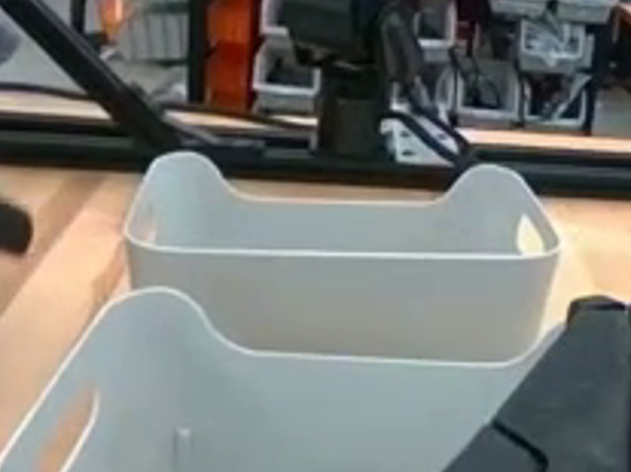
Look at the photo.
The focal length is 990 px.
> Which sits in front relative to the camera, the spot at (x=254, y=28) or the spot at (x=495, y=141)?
spot at (x=495, y=141)
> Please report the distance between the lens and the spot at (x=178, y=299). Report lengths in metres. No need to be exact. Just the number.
0.38
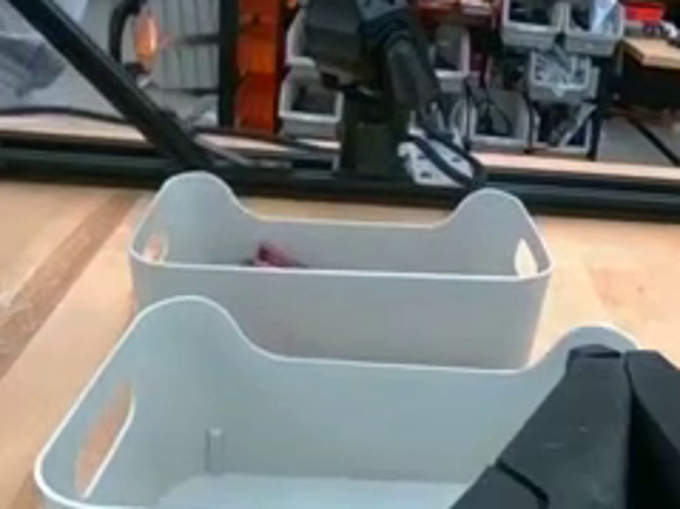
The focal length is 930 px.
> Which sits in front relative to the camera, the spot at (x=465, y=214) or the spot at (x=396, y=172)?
spot at (x=465, y=214)
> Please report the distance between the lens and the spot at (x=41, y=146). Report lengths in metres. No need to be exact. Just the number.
0.76
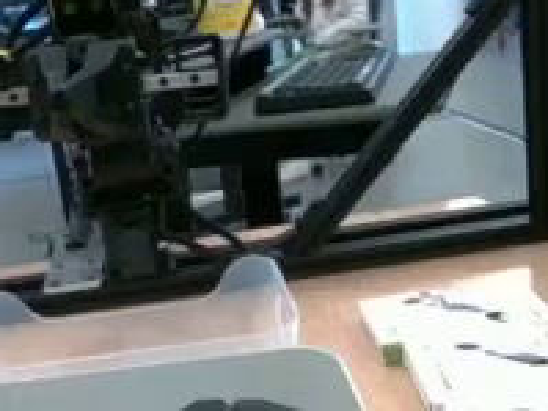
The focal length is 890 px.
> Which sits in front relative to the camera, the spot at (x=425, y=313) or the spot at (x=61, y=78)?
spot at (x=61, y=78)
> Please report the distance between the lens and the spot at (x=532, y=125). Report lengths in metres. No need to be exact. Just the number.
0.81
